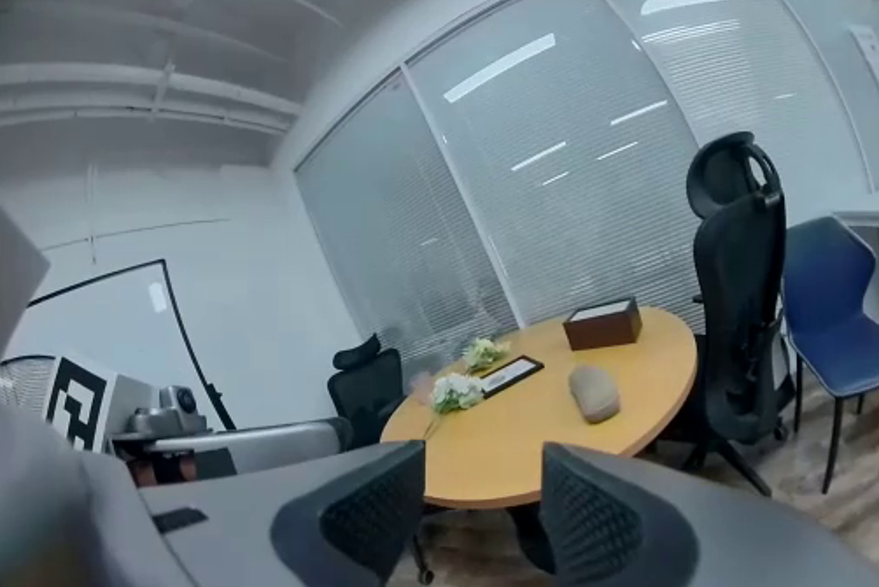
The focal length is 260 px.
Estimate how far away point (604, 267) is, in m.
1.137
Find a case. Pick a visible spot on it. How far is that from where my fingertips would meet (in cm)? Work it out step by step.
Where the fingertips would meet: pixel (462, 438), depth ≈ 10.7 cm
Case: pixel (594, 391), depth ≈ 45.7 cm
Forward = object depth - fingertip depth = 45.7 - 10.7 = 35.0 cm
Right of the fingertips ≈ 22.0 cm
Down from the fingertips ≈ 9.1 cm
Total distance = sqrt(forward^2 + right^2 + down^2) = sqrt(35.0^2 + 22.0^2 + 9.1^2) = 42.3 cm
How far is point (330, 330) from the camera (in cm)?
164.6
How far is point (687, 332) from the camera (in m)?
0.567
